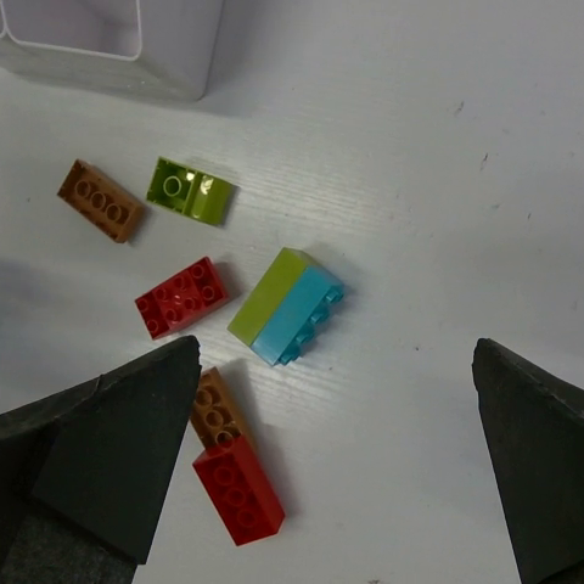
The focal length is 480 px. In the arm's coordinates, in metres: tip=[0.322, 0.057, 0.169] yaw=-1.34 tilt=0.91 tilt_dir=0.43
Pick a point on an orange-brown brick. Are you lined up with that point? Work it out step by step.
Orange-brown brick: at (89, 191)
Where the gripper would land if it went straight down: (407, 320)
Offset right in the image: about -0.228 m
Offset up in the image: about 0.091 m
Image right, in the arm's axes = (cos(yaw), sin(yaw)) = (cos(-1.34), sin(-1.34)) = (0.229, -0.973)
Image up, in the arm's axes = (-sin(yaw), cos(yaw)) = (0.973, 0.229)
Move = offset right * image right + offset up * image up = -0.228 * (0.229, -0.973) + 0.091 * (0.973, 0.229) = (0.036, 0.243) m
Goal = tip + move = (0.322, 0.057) + (0.036, 0.243) = (0.358, 0.300) m
Length of the move = sqrt(0.036^2 + 0.243^2) = 0.246 m
Lined up (within 0.02 m)? 0.246 >= 0.02, so no
